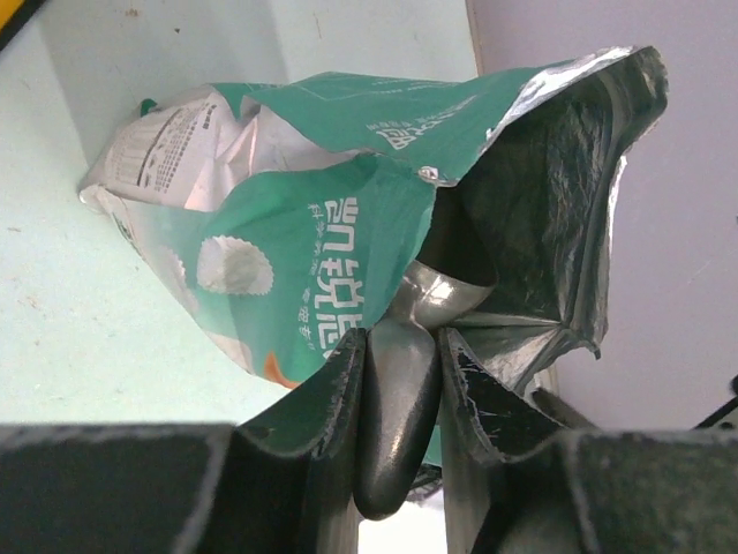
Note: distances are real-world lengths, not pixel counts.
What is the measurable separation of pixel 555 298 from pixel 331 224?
96 mm

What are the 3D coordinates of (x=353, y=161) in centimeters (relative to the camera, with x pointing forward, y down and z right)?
(17.9, -4.1, -0.5)

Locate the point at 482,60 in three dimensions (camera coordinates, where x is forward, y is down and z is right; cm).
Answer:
(74.3, -33.0, 17.4)

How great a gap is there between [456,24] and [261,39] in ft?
0.95

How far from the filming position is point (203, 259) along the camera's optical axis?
10.29 inches

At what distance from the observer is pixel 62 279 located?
0.40 meters

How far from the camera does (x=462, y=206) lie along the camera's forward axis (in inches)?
8.60

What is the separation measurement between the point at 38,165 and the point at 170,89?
12.0 centimetres

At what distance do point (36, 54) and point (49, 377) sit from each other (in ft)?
0.79

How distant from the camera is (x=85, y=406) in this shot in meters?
0.41

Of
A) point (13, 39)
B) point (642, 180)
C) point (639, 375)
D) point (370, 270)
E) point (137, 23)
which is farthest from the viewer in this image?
point (639, 375)

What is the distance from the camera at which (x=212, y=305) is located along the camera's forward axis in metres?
0.26

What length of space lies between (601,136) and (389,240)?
91mm

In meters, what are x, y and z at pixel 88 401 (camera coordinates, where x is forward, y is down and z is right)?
(0.412, 0.098, -0.221)

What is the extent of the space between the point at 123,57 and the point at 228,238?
27.1cm

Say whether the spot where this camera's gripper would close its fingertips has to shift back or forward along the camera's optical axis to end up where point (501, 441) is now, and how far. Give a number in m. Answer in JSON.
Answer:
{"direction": "back", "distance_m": 0.079}

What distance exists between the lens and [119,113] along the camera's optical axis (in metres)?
0.42

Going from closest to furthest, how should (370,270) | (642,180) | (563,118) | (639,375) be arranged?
(370,270) < (563,118) < (642,180) < (639,375)

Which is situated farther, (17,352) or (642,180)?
(642,180)

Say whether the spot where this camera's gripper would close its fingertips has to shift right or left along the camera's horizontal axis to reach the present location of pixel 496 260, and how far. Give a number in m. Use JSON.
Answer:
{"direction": "right", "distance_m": 0.044}

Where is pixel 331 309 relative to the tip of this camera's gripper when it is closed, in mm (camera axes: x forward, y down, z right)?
(44, -7, -26)

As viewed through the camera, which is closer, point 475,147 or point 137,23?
point 475,147

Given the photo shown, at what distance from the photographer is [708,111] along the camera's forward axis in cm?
53.5

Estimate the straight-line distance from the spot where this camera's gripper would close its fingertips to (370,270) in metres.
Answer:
0.03

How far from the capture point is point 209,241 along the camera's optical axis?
25.6 centimetres

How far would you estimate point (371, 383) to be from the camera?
116mm

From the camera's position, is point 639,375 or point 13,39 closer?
point 13,39
